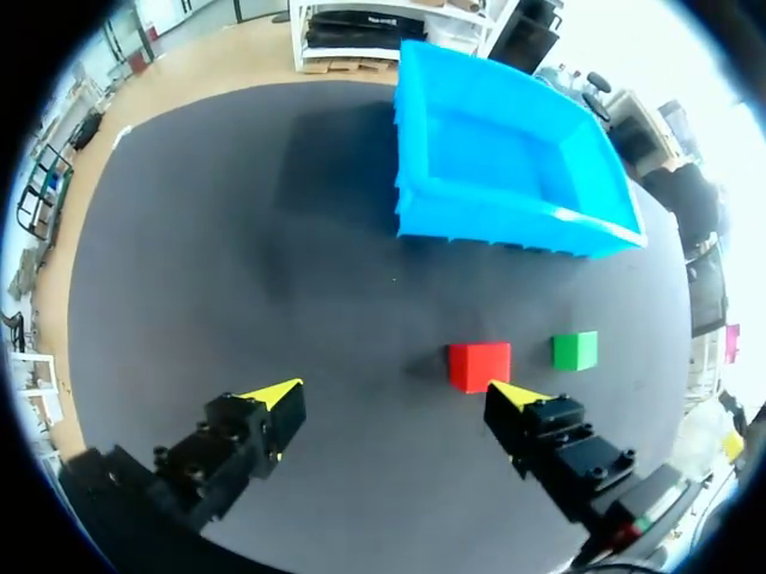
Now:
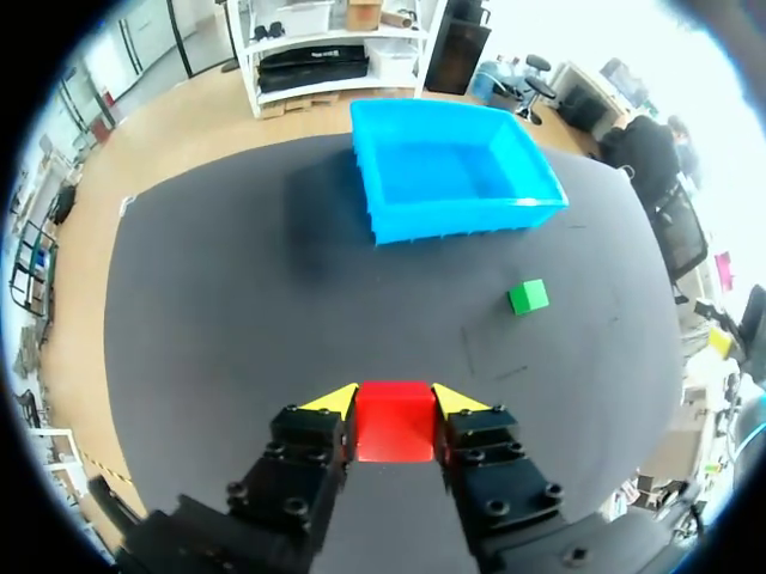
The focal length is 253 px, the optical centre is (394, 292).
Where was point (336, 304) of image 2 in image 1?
[324, 309]
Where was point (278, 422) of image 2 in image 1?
on the gripper
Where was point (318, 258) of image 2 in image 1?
[313, 237]
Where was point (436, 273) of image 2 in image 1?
[472, 292]
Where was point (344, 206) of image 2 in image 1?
[365, 171]
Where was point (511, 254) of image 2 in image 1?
[566, 286]
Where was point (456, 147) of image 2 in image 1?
[522, 135]
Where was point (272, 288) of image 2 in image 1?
[242, 267]
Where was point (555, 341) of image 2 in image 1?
[583, 403]
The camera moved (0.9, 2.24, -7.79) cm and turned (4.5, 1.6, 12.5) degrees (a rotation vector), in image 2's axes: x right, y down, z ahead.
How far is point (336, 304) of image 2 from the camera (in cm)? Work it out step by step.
Match in image 1: (324, 309)
Lens distortion: small
With the camera's turn undone = (324, 309) rotated by (-4.5, -1.6, -12.5) degrees = (323, 345)
Disparity in y = 345 − 304 = 41 px
Pixels from centre = 345 − 292 = 53 px
Depth = (focal length × move down − pixels from centre × move ahead) ÷ disparity = (253 × 2.24 − 53 × (-7.79)) ÷ 41 = (566.72 − (-412.87)) ÷ 41 = 979.59 ÷ 41 = 23.9 cm
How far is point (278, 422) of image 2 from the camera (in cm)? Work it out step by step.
Match in image 1: it moves with the camera, so can't triangulate
Depth by eye ≈ 7.3 cm
